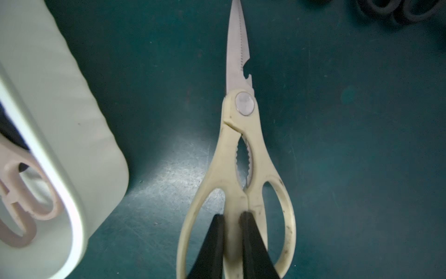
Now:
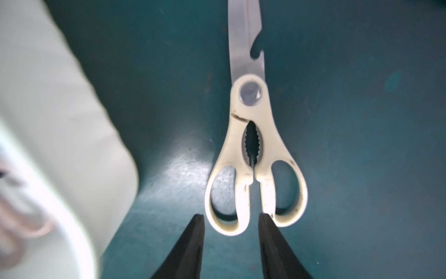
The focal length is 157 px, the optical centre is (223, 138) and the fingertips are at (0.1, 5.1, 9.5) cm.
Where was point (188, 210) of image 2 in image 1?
[172, 206]
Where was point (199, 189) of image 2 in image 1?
[181, 187]
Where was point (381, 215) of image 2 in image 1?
[354, 220]
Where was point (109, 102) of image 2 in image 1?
[105, 108]
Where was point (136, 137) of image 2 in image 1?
[128, 139]
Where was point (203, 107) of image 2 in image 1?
[184, 116]
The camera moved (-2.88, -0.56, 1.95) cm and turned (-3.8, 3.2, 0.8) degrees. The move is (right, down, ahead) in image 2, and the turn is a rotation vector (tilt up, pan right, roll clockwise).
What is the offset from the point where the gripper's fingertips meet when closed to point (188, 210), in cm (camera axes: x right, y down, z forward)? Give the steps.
Same point in image 1: (172, 206)
Lens distortion: small
Without the rotation = (172, 206) rotated by (3.8, -3.2, -0.8) degrees = (164, 196)
Disparity in x = 164 - 188 = -24 px
Pixels from centre = 164 - 223 = -59 px
Depth = (focal length × move right - pixels from centre × move ahead) / disparity = (157 × (-2.88) - (-59) × 1.95) / (-24) = (-452.16 - (-115.05)) / (-24) = -337.11 / (-24) = 14.0 cm
Right of the camera ≈ -3.1 cm
Down from the camera ≈ 6.0 cm
Offset = (right, down, depth) - fingertips = (-3.1, 6.0, 14.0) - (0.1, 5.1, 9.5) = (-3.2, 0.9, 4.5) cm
Between the fingers? no
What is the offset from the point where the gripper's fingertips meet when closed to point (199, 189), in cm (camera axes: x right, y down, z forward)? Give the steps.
Same point in image 1: (181, 187)
Lens distortion: small
Without the rotation = (181, 187) rotated by (3.8, -3.2, -0.8) degrees = (173, 177)
Disparity in x = 173 - 199 = -26 px
Pixels from centre = 173 - 223 = -50 px
Depth = (focal length × move right - pixels from centre × move ahead) / disparity = (157 × (-2.88) - (-50) × 1.95) / (-26) = (-452.16 - (-97.5)) / (-26) = -354.66 / (-26) = 13.6 cm
Right of the camera ≈ -2.1 cm
Down from the camera ≈ 4.1 cm
Offset = (right, down, depth) - fingertips = (-2.1, 4.1, 13.6) - (0.1, 5.1, 9.5) = (-2.2, -1.0, 4.1) cm
Between the fingers? no
